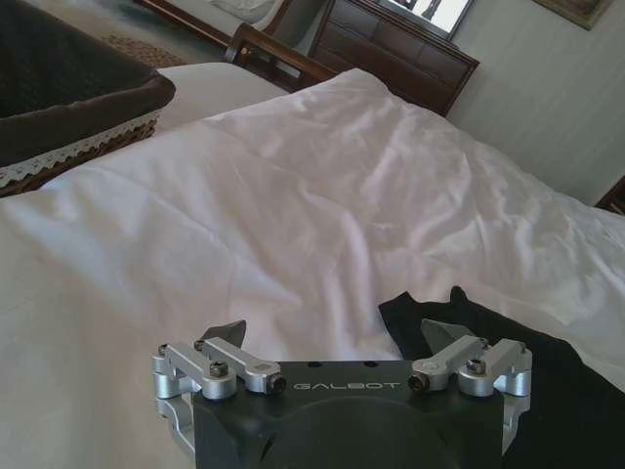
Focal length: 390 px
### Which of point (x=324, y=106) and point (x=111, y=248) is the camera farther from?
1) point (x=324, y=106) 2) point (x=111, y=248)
1

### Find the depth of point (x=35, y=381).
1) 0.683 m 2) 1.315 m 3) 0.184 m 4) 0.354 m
3

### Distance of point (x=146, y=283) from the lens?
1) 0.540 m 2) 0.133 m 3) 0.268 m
3

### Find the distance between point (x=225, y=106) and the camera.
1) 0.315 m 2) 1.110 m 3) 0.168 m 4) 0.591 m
2

